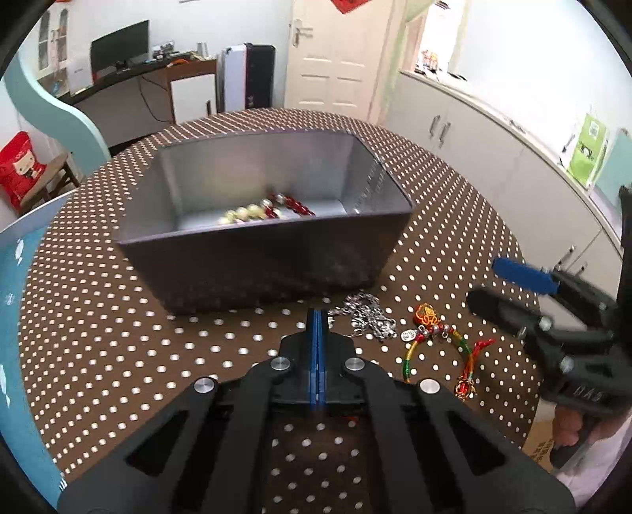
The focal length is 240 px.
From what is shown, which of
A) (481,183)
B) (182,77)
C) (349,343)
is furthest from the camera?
(182,77)

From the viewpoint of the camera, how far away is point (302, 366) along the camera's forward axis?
0.269 feet

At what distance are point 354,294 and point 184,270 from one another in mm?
102

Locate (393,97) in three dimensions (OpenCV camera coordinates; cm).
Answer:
(40.4, -82.9, 104.1)

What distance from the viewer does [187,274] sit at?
10.1cm

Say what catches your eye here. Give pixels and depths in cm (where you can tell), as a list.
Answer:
- silver chain [367, 316]
- dark grey open box [276, 261]: 11.0 cm
- orange knot [426, 315]: 14.4 cm

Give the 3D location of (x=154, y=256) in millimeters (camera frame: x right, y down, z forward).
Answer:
(-69, 1, 86)

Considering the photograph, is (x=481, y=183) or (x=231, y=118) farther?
(x=481, y=183)

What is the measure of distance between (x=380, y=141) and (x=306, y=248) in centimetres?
28.4

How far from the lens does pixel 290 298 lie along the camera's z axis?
14.1 cm

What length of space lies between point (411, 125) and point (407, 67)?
148.6cm

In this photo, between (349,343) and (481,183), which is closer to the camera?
(349,343)

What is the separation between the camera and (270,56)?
1.128 m

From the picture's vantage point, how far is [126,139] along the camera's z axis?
1.449m

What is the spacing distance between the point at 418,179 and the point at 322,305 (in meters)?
0.207

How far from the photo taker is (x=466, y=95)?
84.7cm

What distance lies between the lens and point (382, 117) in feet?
6.909

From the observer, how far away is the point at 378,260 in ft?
0.433
